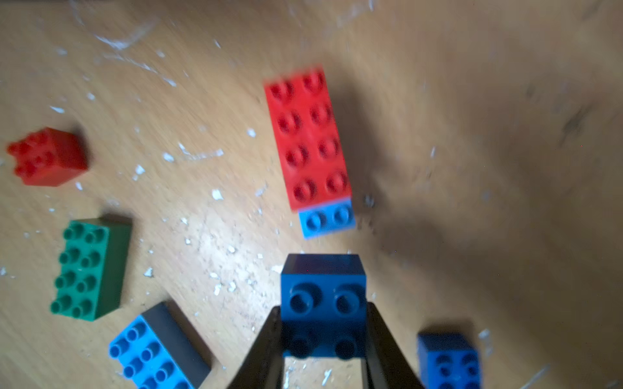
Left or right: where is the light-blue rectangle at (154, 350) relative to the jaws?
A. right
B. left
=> B
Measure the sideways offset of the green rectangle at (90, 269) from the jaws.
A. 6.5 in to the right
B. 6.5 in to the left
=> B
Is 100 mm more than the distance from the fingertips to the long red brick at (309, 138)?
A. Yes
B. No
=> A
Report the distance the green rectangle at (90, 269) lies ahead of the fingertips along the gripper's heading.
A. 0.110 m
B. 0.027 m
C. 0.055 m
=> C
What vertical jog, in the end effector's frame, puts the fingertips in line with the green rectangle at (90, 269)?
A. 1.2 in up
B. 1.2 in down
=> B
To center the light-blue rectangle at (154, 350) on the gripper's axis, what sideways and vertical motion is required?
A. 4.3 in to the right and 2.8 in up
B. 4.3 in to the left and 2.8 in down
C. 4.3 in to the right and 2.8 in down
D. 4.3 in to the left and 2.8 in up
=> B
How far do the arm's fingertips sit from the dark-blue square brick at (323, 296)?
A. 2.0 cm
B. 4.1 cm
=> A
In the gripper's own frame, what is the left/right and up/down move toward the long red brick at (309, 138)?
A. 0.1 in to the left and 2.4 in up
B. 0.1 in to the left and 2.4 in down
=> A
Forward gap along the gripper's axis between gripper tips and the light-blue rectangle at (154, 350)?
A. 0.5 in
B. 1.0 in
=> B
